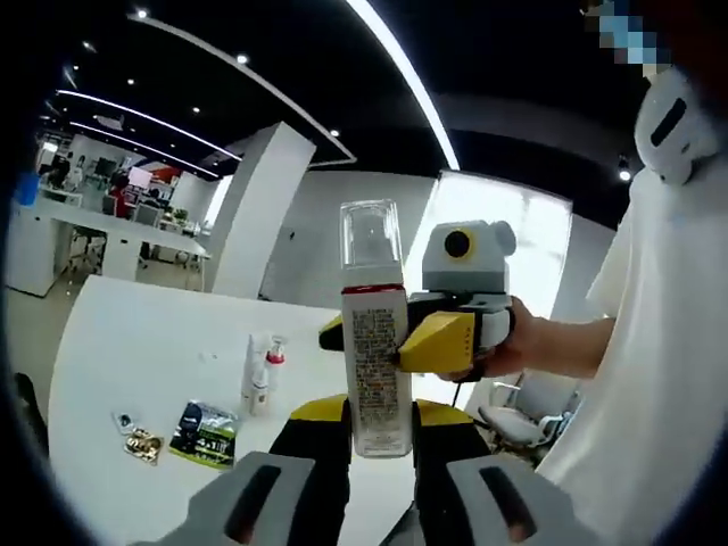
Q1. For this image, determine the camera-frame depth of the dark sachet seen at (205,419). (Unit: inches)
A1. 12.3 inches

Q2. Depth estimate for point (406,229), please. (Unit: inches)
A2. 111.7 inches

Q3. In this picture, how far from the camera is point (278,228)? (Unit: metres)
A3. 2.846 metres

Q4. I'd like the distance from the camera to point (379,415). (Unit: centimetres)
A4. 9.3 centimetres

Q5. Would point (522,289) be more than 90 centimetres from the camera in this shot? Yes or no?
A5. Yes

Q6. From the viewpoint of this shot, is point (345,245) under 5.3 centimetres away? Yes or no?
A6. No

